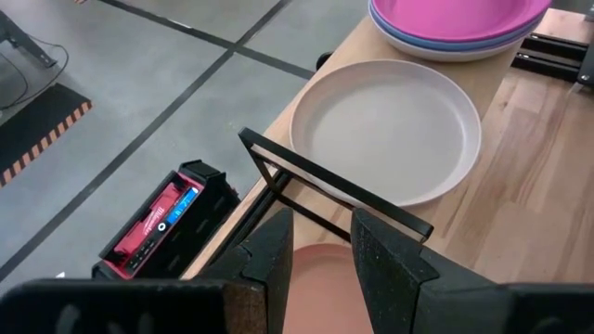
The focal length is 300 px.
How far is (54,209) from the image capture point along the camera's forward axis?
161.3 centimetres

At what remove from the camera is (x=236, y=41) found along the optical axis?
2.146 meters

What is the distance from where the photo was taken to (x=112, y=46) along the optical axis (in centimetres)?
235.9

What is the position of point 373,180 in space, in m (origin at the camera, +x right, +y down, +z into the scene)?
(0.073, 0.011, 0.293)

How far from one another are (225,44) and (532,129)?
207.6 cm

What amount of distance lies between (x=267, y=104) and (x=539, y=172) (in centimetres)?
148.9

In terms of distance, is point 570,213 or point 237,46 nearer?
point 570,213

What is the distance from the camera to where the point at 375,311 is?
0.082 metres

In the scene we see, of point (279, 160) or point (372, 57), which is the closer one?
point (279, 160)

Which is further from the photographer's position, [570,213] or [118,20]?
[118,20]

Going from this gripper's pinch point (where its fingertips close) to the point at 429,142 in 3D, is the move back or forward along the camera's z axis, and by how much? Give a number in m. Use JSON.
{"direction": "forward", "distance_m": 0.197}

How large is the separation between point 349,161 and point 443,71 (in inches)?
6.42

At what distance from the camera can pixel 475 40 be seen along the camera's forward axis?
1.047 ft

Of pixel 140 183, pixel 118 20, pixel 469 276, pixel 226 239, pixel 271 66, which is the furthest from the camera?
pixel 118 20

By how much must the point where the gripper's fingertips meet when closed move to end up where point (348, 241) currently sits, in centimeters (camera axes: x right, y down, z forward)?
(5.8, 8.1, 30.5)

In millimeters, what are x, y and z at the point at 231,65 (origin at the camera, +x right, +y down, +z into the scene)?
(-450, -697, 2007)

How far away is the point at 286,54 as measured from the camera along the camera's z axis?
1983 mm

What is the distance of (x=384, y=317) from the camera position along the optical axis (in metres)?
0.076

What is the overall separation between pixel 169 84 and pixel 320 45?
3.412 feet

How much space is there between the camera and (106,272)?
92.0 cm

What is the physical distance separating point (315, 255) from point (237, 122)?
1426mm

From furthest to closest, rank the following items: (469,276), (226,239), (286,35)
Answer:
(286,35)
(226,239)
(469,276)

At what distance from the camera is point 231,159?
1593 mm

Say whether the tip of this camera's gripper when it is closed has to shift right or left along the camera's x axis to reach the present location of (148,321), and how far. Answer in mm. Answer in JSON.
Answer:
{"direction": "left", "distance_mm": 28}

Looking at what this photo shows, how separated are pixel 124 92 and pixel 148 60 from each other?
1.046 feet

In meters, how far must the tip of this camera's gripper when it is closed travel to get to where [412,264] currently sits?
0.046

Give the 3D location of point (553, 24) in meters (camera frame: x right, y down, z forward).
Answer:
(0.480, -0.273, 0.560)
